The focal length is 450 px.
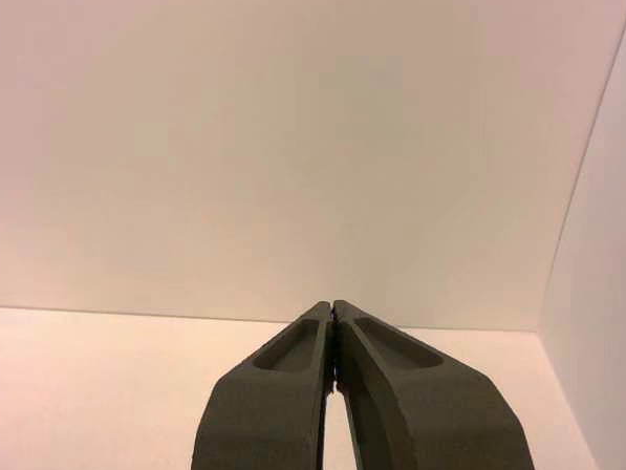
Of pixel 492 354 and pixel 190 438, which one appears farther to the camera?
pixel 492 354

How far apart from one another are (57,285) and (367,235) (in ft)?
1.610

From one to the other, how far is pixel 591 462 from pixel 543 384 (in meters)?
0.106

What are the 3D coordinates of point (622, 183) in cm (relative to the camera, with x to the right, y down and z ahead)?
(33.4, -5.6, 48.5)

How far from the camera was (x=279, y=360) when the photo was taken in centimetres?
9.3

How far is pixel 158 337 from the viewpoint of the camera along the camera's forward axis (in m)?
0.654

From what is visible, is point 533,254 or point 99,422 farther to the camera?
point 533,254

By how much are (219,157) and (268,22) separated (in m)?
0.171

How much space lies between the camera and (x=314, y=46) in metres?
0.503

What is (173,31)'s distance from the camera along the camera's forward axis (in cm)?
50.4

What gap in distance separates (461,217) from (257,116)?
29.2 cm

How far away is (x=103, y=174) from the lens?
59.2cm

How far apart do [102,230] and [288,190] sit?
0.281m

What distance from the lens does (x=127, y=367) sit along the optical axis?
60.4 cm

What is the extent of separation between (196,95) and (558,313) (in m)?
0.545

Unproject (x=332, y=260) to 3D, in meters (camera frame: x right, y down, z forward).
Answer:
(0.028, 0.036, 0.628)

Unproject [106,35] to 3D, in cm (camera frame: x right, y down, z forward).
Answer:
(-23.9, -23.1, 51.1)

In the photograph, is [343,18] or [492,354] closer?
[343,18]

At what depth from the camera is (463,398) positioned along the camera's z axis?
0.247ft

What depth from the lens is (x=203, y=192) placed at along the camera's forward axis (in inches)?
23.32

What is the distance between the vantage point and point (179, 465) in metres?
0.482
